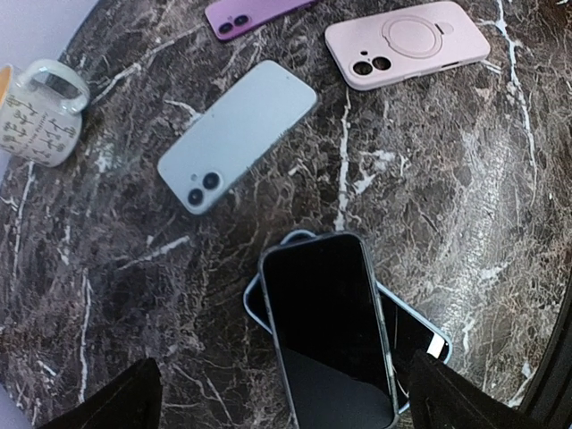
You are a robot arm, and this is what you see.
how far between the black phone @ 326,331 and the blue case @ 414,332
Answer in cm. Return JSON. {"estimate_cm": 6.3}
the camera and pixel 473,271 more than 40cm apart? Return JSON. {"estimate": false}
The black phone @ 326,331 is how far from the camera, in cm? Return JSON. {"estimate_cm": 19.3}
How far do you reckon pixel 410,34 is from pixel 473,271, in cm? Return JSON. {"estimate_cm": 20.9}
Looking at this photo, what's the depth of pixel 349,406, in cm? Return JSON. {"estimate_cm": 18.1}
